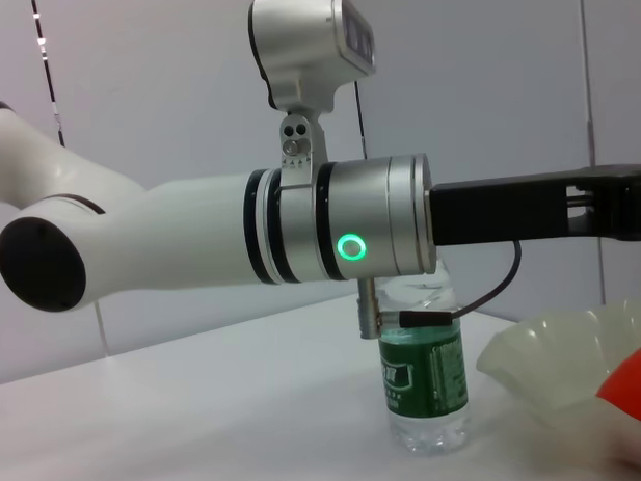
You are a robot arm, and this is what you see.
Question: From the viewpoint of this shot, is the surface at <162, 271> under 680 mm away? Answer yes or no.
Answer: yes

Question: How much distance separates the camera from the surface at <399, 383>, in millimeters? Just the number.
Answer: 435

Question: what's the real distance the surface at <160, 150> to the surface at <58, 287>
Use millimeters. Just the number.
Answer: 488

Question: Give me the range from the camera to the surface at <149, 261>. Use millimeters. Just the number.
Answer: 347

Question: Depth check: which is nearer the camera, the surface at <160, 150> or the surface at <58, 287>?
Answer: surface at <58, 287>

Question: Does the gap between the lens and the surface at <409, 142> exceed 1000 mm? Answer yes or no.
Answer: no

